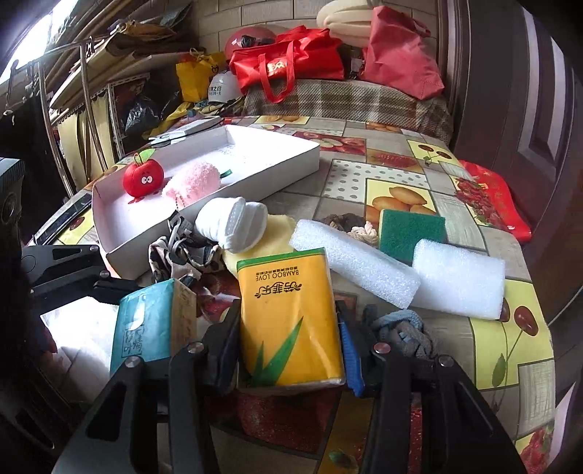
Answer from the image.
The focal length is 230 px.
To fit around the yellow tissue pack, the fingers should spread 4 centimeters.
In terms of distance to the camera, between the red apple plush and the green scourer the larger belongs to the red apple plush.
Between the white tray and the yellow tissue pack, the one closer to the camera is the yellow tissue pack.
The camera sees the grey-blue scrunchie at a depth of 11 centimeters.
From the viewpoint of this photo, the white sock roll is 15 centimeters away.
